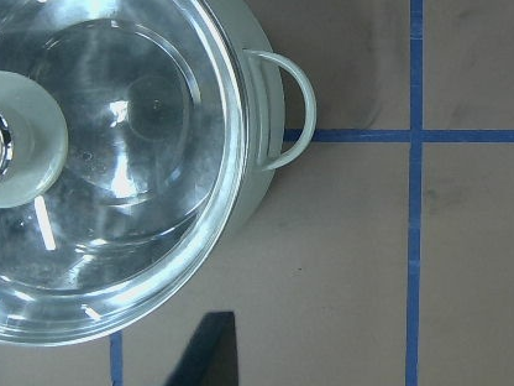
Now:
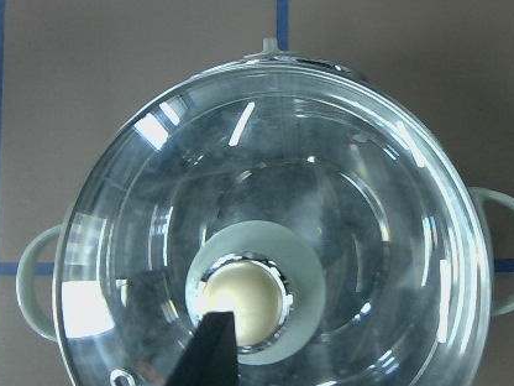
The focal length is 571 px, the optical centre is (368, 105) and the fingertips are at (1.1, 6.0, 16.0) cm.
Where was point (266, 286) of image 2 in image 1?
out of view
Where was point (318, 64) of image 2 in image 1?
out of view
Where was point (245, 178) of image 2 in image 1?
[56, 36]
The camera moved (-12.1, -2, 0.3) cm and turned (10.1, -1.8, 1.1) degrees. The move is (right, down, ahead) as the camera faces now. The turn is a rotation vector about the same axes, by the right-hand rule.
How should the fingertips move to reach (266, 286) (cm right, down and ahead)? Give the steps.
In image 1: out of view, so can't triangulate
Depth ≈ 25.7 cm
Right of the camera = (x − centre x) × depth ÷ focal length = (266 − 368) × 25.7 ÷ 571 = -4.6 cm
Down from the camera = (y − centre y) × depth ÷ focal length = (286 − 105) × 25.7 ÷ 571 = 8.1 cm
Offset = (right, down, depth) − fingertips = (-4.6, 8.1, 25.7) − (1.1, 6.0, 16.0) = (-5.7, 2.1, 9.7) cm
Between the fingers? no
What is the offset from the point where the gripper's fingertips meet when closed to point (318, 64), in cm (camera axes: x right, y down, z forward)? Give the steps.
In image 1: out of view, so can't triangulate
Depth ≈ 33.1 cm
Right of the camera = (x − centre x) × depth ÷ focal length = (318 − 368) × 33.1 ÷ 571 = -2.9 cm
Down from the camera = (y − centre y) × depth ÷ focal length = (64 − 105) × 33.1 ÷ 571 = -2.4 cm
Offset = (right, down, depth) − fingertips = (-2.9, -2.4, 33.1) − (1.1, 6.0, 16.0) = (-4.0, -8.4, 17.1) cm
Between the fingers? no
